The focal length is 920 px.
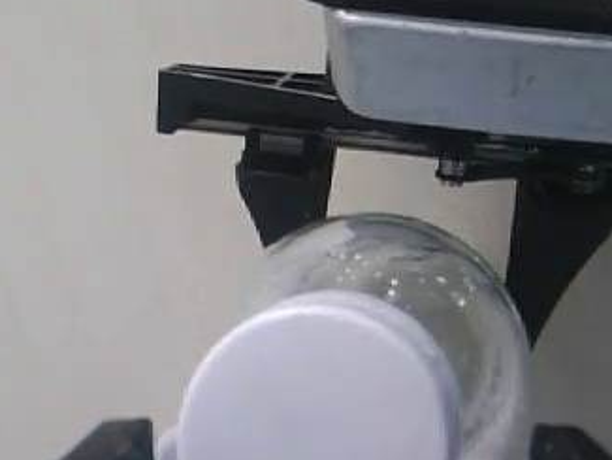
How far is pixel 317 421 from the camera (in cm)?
12.8

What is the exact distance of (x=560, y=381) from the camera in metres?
0.336

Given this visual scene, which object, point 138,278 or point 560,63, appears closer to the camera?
point 560,63

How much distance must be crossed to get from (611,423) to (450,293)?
17.4 centimetres

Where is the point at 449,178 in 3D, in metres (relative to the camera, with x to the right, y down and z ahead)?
(0.038, -0.014, 0.245)

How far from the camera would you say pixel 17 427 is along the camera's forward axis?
411mm

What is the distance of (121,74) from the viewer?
401 millimetres

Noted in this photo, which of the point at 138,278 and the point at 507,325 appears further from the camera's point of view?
the point at 138,278

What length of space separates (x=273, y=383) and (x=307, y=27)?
265 mm

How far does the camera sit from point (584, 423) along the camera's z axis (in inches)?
13.09

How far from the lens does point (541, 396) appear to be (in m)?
0.338

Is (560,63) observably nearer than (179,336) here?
Yes

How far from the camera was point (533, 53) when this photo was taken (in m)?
0.176

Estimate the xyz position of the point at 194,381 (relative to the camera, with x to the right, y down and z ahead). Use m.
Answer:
(-0.016, 0.022, 0.135)

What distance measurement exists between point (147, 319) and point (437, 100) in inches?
9.28

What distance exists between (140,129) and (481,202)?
0.148m

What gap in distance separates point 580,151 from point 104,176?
0.729ft

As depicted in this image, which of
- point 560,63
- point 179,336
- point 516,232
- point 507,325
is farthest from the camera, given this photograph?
point 179,336

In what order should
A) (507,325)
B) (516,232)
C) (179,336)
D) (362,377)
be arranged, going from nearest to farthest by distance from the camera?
(362,377)
(507,325)
(516,232)
(179,336)

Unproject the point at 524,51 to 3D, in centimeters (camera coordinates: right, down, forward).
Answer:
(4.2, -3.4, 17.6)

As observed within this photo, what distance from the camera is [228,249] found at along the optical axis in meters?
0.381

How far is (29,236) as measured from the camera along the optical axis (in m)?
0.413

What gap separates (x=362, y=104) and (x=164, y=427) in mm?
236
